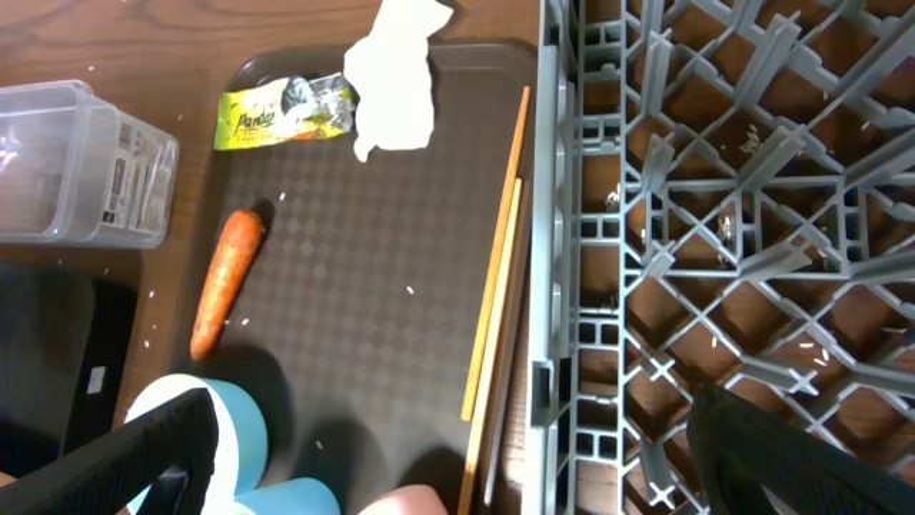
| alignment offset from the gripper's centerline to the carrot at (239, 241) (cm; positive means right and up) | [-18, -8] |
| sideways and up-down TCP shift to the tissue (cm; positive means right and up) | [-5, +6] |
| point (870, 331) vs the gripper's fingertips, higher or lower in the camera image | higher |
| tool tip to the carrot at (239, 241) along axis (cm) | 28 |
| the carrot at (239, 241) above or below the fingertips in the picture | above |
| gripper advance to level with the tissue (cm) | 31 |
